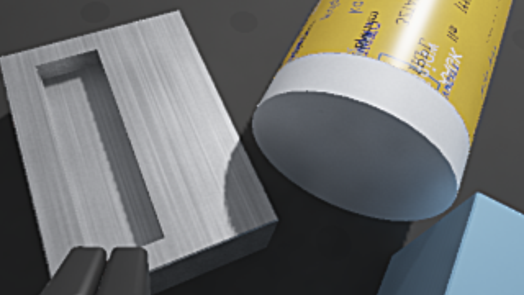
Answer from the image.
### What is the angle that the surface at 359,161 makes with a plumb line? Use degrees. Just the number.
0

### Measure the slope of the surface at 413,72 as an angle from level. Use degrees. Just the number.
9

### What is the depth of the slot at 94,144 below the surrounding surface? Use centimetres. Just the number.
0.9

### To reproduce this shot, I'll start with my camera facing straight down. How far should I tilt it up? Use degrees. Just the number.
28

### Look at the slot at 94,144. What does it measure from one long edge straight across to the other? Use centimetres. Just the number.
2.1

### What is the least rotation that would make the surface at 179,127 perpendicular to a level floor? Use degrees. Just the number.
90

